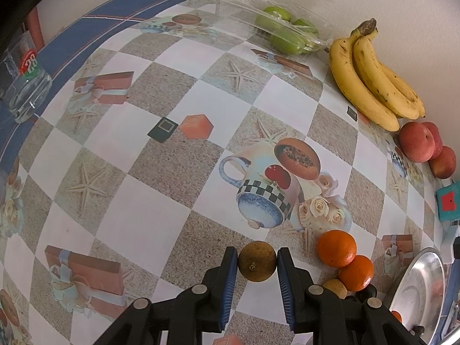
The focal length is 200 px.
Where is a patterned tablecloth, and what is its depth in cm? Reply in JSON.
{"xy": [140, 200], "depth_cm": 13.8}
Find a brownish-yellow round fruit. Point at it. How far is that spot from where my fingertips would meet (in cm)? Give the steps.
Where the fingertips would meet: pixel (254, 251), depth ≈ 13.1 cm
Brownish-yellow round fruit: pixel (257, 260), depth ≈ 11.4 cm
Forward = object depth - fingertip depth = 11.4 - 13.1 = -1.7 cm
Right of the fingertips ≈ 0.2 cm
Down from the fingertips ≈ 0.1 cm
Total distance = √(forward² + right² + down²) = √((-1.7)² + 0.2² + 0.1²) = 1.7 cm
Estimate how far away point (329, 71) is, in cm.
25.1
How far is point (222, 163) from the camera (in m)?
0.165
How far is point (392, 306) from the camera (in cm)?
15.2
